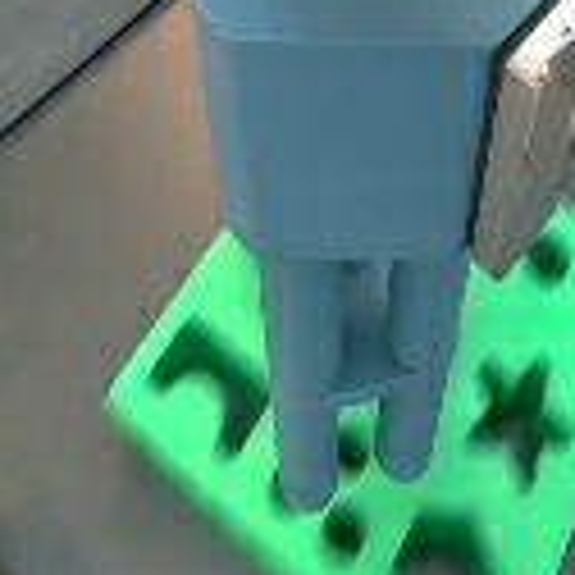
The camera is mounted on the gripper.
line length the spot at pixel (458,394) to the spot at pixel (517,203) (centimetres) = 27.6
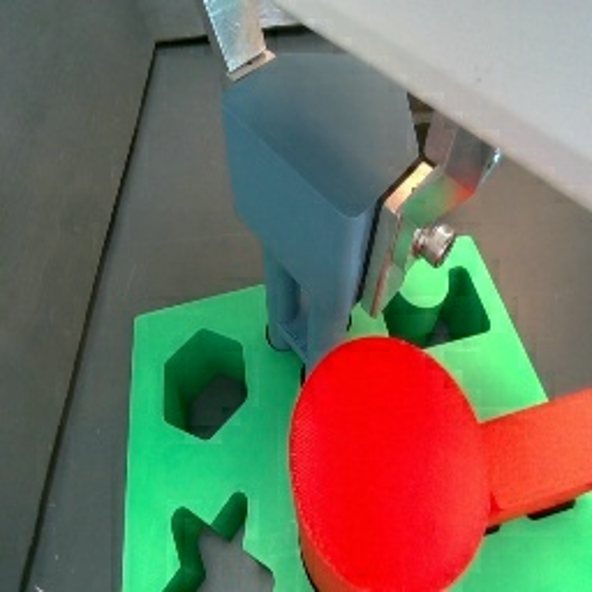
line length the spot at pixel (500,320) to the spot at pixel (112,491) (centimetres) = 26.0
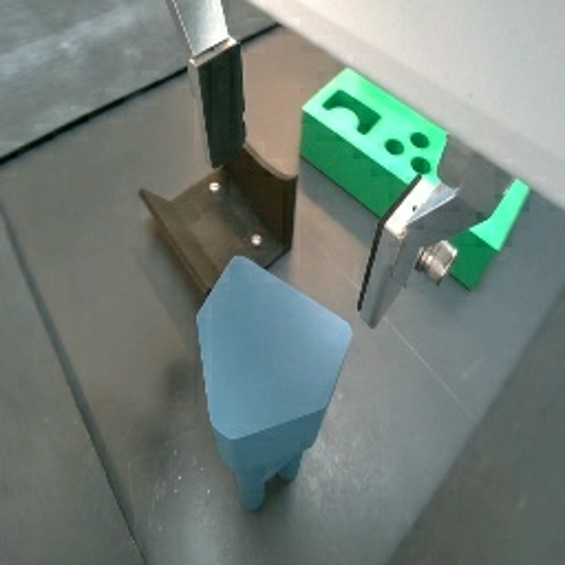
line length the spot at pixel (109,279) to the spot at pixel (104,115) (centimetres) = 20.9
